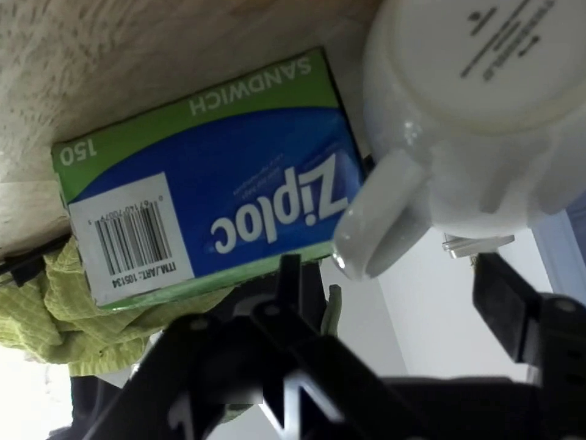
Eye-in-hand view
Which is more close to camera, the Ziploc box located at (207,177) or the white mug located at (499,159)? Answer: white mug
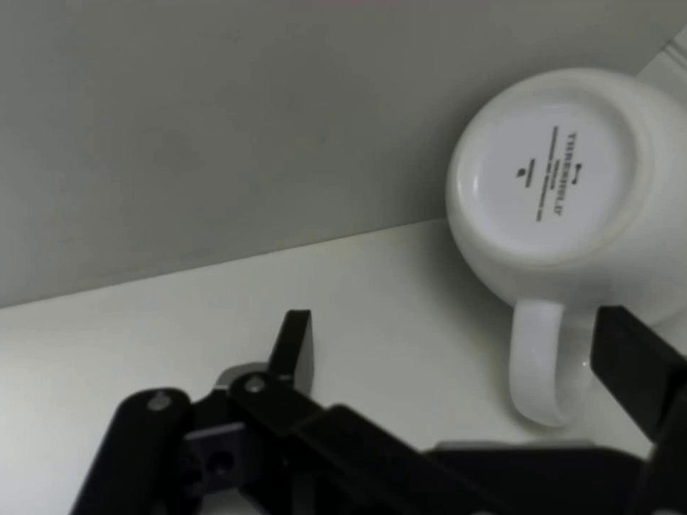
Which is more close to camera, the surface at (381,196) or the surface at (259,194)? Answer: surface at (259,194)
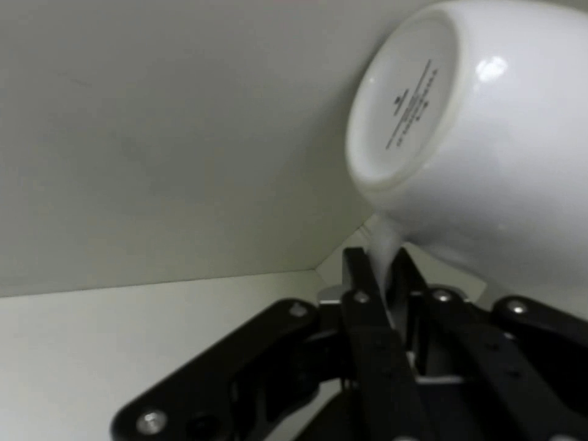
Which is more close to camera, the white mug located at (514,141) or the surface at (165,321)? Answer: white mug located at (514,141)
